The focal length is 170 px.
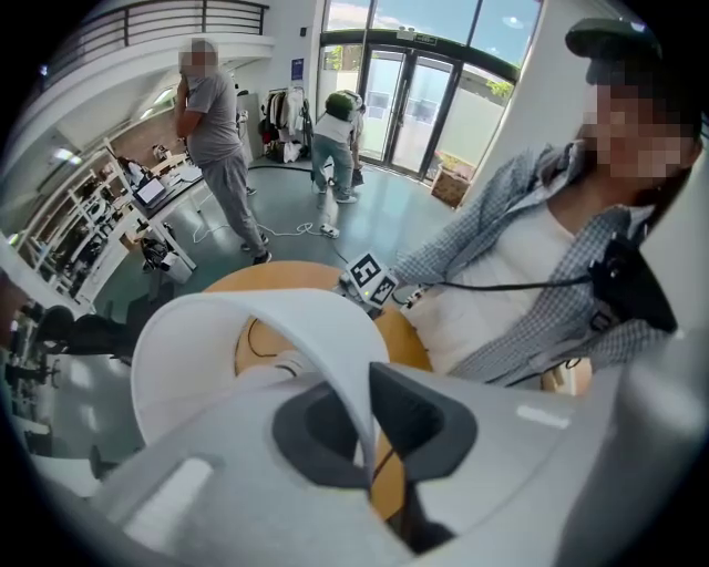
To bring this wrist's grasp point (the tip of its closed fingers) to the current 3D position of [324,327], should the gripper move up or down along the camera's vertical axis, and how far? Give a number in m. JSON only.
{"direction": "up", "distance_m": 0.026}

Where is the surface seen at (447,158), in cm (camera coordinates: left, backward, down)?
(-156.3, -240.1, -219.4)

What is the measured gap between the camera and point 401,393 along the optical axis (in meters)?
0.07

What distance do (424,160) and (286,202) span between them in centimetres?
252.5

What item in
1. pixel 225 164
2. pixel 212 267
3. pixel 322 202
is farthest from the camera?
pixel 322 202

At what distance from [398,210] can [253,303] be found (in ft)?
7.66

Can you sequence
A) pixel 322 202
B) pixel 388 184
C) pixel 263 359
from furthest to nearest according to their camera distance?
pixel 388 184 → pixel 322 202 → pixel 263 359

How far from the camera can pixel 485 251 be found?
0.33 metres

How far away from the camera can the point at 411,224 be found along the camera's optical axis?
6.596 ft

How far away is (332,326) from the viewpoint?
0.10 meters

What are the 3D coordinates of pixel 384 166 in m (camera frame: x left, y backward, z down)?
(-0.488, -2.890, -2.249)

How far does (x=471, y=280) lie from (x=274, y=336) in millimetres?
587

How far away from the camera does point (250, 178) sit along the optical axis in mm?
2220

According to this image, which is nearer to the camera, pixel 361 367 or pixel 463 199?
pixel 361 367

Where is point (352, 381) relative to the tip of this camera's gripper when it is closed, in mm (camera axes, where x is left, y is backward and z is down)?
(12, 25, 3)

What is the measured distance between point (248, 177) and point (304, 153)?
123.0 centimetres

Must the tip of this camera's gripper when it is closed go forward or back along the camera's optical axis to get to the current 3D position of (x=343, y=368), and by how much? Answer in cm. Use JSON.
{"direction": "back", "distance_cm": 2.6}

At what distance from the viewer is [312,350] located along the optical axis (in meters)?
0.08

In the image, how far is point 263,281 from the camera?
1.908ft

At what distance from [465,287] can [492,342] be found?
0.464 ft

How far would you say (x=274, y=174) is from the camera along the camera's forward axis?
7.657 ft

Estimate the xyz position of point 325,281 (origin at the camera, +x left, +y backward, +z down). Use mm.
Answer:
(132, -616, 5)

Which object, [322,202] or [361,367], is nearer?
[361,367]

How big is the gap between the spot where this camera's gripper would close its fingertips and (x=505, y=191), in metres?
0.38

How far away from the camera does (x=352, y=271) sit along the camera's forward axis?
1.022 ft

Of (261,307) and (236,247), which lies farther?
(236,247)

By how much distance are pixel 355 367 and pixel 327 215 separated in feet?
6.60
